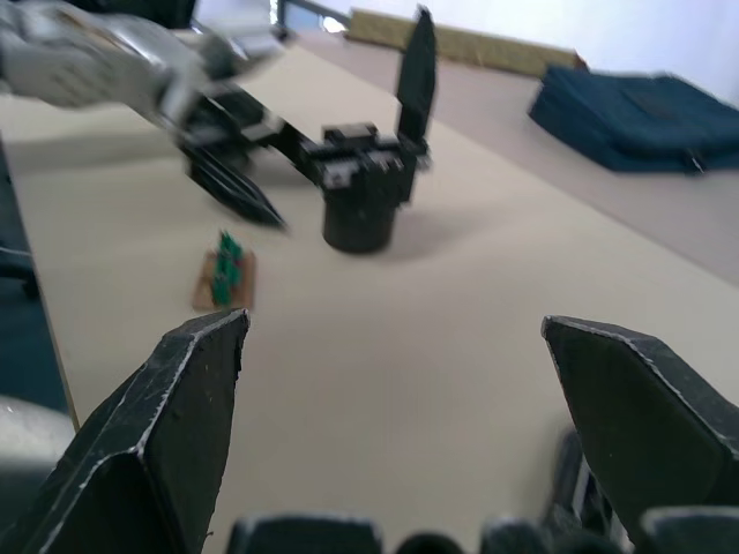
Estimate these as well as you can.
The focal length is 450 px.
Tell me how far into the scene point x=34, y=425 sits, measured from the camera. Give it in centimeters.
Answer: ~32.7 centimetres
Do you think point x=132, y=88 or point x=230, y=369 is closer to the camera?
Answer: Point x=230, y=369
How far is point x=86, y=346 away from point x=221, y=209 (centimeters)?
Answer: ~13.0 centimetres
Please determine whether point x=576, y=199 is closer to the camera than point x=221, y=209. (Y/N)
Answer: N
